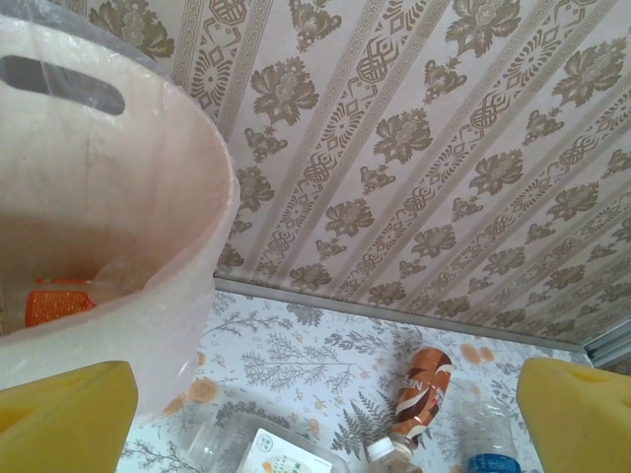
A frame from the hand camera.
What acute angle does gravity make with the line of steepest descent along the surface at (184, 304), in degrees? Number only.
19
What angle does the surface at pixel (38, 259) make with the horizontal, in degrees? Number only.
69
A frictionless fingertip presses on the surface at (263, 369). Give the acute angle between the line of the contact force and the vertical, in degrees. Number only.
0
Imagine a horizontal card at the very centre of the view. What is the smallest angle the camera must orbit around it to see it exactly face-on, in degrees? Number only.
50
